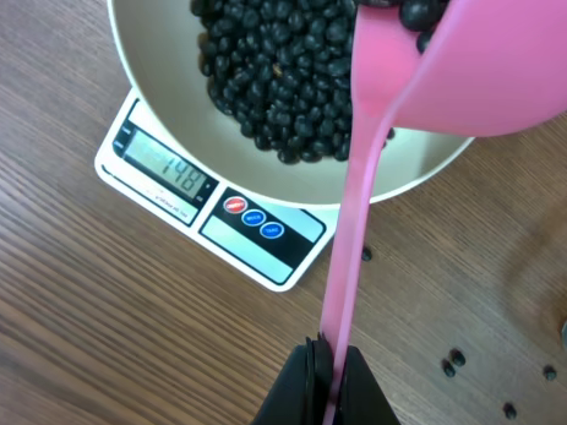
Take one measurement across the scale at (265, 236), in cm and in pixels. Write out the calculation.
True span ≈ 15.3 cm
Edges: (106, 133), (315, 257)
Apparent span = √((315 - 106)² + (257 - 133)²) = 243 px
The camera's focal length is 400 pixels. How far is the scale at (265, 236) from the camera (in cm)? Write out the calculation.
Depth = focal length · true span / apparent span = 400 · 15.3 / 243 = 25.2 cm
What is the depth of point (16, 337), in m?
0.29
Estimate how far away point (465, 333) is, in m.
0.30
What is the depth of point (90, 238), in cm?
27.8
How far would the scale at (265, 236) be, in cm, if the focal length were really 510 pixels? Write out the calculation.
Depth = focal length · true span / apparent span = 510 · 15.3 / 243 = 32.1 cm
